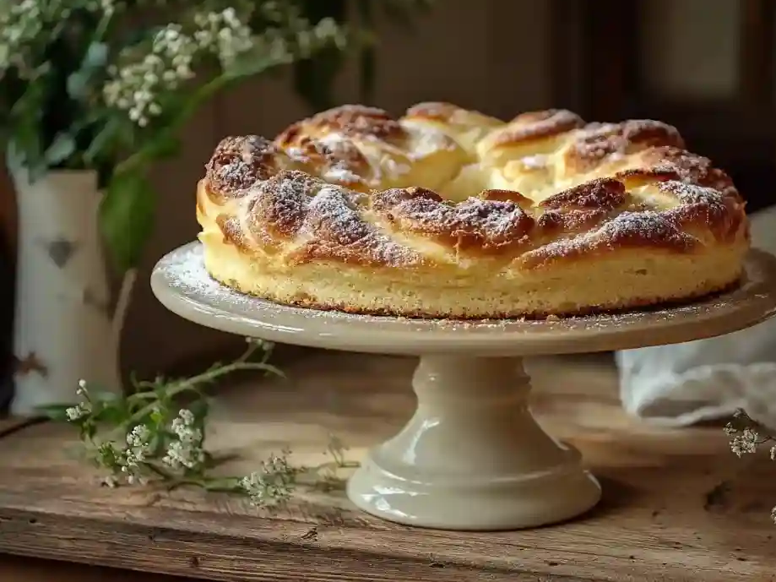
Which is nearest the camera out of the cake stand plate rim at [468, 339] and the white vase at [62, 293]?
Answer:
The cake stand plate rim sits closer.
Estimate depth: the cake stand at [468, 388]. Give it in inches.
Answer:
About 35.4 inches from the camera.
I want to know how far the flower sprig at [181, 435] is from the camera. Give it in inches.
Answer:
35.6 inches from the camera.
